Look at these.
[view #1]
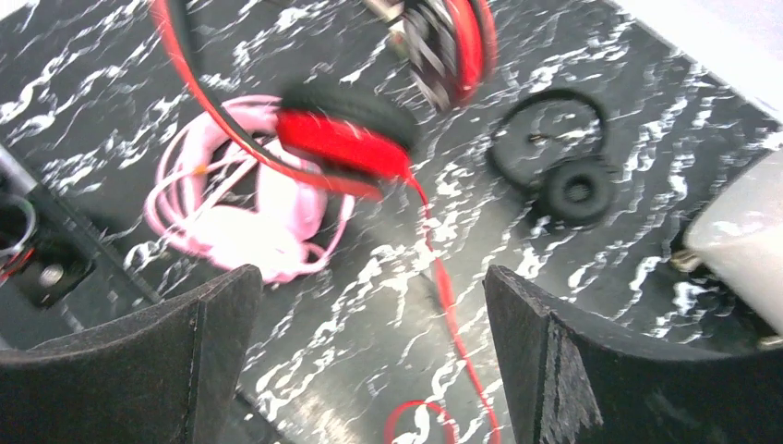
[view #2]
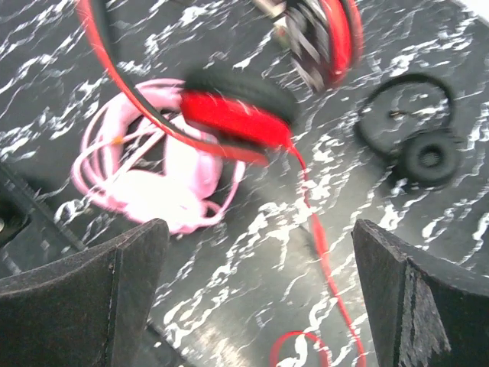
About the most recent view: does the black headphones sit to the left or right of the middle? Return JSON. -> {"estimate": "right"}
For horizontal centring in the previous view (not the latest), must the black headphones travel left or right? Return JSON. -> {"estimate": "left"}
